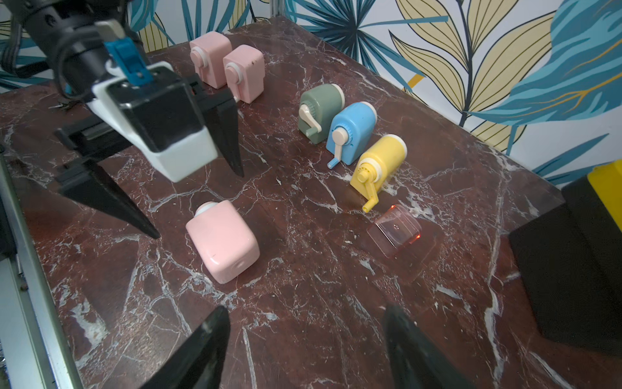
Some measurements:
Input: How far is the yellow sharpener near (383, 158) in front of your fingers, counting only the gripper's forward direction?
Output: About 22.9 cm.
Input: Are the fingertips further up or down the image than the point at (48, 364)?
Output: Up.
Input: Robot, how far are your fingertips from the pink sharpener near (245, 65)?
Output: About 41.7 cm.
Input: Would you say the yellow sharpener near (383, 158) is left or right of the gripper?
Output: Right.
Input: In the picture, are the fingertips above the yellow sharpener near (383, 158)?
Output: No.
